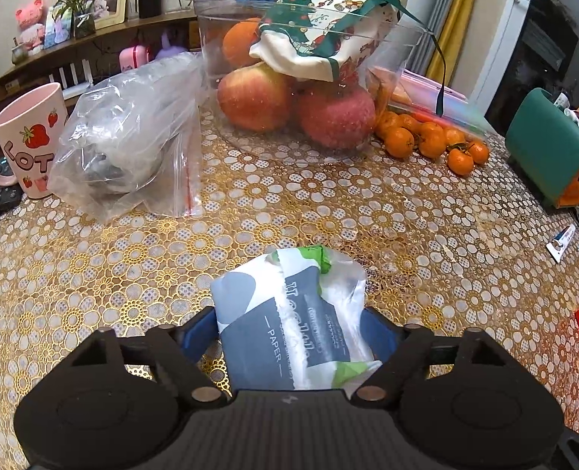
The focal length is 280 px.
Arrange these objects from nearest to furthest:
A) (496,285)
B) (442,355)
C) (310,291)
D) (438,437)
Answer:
(438,437) → (442,355) → (310,291) → (496,285)

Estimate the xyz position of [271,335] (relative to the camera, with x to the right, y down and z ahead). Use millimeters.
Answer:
(-8, 43, 117)

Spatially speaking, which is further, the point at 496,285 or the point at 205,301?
the point at 496,285

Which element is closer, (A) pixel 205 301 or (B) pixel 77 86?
(A) pixel 205 301

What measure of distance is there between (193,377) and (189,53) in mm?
344

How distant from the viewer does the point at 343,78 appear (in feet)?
0.741

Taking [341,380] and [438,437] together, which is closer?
[438,437]

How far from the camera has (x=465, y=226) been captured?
24.2 cm

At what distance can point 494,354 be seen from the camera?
7.0cm

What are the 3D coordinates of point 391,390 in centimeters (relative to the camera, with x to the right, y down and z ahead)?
(2.6, 3.9, 6.0)

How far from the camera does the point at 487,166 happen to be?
33.0 cm

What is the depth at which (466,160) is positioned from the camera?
28.1 centimetres

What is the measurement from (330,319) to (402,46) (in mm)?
273

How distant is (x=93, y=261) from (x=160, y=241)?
5.7 centimetres

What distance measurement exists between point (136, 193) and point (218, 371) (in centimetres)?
14.5

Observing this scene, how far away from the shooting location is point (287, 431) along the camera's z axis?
0.048 metres

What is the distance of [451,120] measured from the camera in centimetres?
31.0

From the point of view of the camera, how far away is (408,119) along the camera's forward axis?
1.006 feet

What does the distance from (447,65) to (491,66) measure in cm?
25.7

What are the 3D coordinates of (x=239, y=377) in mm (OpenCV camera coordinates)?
(-24, 67, 120)

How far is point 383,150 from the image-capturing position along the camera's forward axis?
30.0cm

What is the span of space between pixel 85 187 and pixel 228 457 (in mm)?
221

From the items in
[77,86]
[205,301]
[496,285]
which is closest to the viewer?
[205,301]
